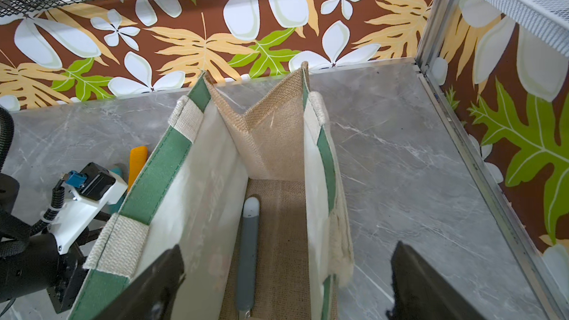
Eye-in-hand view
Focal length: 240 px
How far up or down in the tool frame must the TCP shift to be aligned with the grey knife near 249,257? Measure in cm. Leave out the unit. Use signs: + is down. 24.3
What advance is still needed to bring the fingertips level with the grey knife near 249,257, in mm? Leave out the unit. 181
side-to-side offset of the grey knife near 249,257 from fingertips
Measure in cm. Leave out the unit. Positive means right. -4.9
